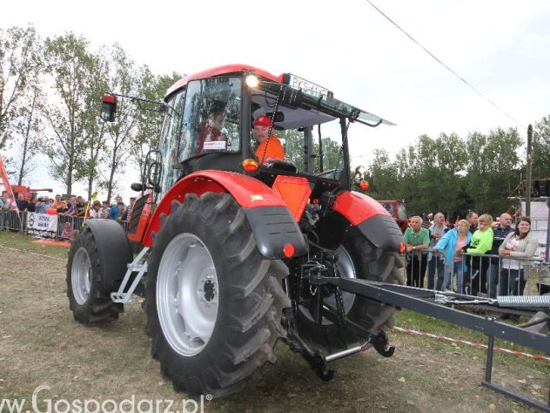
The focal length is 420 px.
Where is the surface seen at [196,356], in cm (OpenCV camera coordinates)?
(-53, 101, 287)

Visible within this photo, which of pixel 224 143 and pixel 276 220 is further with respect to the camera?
pixel 224 143

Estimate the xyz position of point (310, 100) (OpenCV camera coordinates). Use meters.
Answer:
(0.31, -0.93, 3.67)

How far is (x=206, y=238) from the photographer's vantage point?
114 inches

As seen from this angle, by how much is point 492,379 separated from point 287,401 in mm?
1966

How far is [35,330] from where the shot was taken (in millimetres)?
4567

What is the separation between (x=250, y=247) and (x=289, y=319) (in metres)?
0.66

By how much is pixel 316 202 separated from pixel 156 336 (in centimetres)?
179

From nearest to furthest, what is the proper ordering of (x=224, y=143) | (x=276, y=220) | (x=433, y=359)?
(x=276, y=220)
(x=224, y=143)
(x=433, y=359)

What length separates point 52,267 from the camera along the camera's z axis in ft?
28.1

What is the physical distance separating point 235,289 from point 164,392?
1.20 m

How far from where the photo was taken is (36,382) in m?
3.32

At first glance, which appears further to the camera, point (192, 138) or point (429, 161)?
point (429, 161)

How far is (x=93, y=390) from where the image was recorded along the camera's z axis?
325 cm

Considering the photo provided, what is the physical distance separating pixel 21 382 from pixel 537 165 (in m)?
51.2

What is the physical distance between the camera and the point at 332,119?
4.17m

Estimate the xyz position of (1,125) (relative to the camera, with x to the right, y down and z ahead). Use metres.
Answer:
(-17.57, -5.25, 28.05)

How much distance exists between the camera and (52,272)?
805cm

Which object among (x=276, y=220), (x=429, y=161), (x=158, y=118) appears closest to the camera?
(x=276, y=220)

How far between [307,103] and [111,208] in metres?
12.5

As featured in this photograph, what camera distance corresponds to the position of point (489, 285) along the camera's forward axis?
6081 millimetres

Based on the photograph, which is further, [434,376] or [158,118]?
[158,118]

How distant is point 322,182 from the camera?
3.84m
